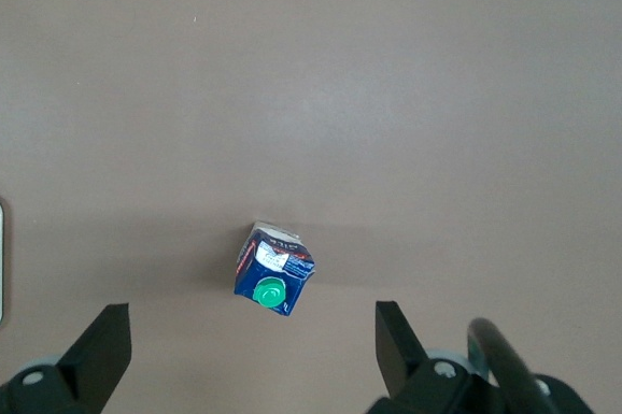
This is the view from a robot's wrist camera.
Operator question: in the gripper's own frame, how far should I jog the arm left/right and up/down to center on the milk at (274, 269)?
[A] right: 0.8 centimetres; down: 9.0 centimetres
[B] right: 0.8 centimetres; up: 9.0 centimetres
[A] right: 0.8 centimetres; down: 9.0 centimetres
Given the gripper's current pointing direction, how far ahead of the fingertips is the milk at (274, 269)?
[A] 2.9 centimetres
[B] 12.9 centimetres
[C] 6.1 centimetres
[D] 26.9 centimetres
[D] 26.9 centimetres
